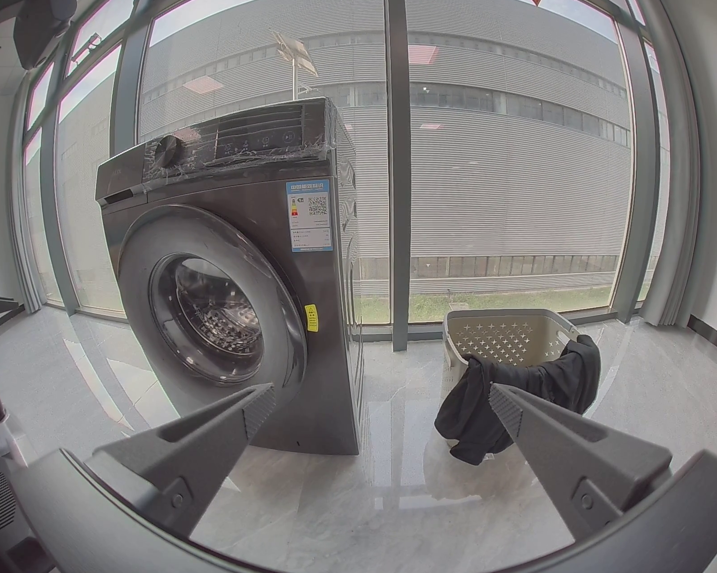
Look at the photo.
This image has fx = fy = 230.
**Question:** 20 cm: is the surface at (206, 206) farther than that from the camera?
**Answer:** Yes

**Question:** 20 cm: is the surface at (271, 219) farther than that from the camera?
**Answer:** Yes

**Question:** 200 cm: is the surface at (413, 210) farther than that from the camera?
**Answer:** No

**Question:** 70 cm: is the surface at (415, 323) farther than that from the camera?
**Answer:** Yes

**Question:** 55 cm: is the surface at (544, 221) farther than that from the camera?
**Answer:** Yes

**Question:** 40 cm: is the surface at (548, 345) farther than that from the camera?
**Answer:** Yes

